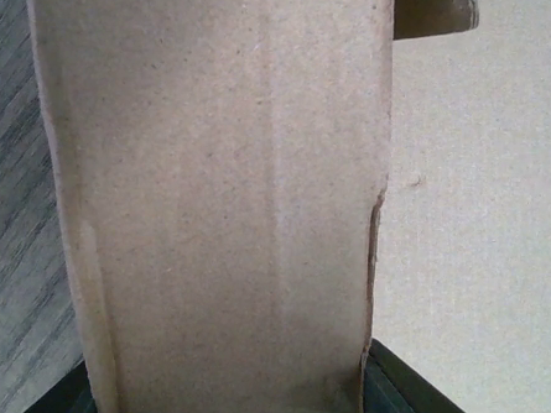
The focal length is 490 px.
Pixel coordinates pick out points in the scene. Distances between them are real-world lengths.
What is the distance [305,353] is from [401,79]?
0.364 feet

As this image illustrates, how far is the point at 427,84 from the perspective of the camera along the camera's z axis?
160 millimetres

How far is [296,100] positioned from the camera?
0.217 ft

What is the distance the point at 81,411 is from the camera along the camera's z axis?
0.06 m

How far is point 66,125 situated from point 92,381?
3.7 centimetres

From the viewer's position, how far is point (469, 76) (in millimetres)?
161

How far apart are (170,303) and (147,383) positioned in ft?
0.04

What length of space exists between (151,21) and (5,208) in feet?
0.39

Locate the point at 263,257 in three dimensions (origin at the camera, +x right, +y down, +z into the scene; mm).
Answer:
(-2, 7, 70)

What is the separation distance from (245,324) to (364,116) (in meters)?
0.03

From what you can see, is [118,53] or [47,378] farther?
[47,378]

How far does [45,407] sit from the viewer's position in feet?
0.21

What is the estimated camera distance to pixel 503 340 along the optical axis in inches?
7.05

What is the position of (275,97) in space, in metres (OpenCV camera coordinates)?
(0.000, -0.015, 0.065)

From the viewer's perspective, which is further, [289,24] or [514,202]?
[514,202]

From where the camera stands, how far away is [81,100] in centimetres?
6.1

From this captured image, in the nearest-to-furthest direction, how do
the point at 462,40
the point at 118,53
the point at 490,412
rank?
the point at 118,53, the point at 462,40, the point at 490,412

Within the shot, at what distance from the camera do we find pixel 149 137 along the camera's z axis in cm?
6.4

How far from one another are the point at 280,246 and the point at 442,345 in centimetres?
12.9

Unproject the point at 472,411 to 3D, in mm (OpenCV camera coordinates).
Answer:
(71, 74, 183)

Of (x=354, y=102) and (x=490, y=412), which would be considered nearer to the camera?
(x=354, y=102)

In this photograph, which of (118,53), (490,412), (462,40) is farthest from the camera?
(490,412)

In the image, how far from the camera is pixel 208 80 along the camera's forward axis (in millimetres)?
63
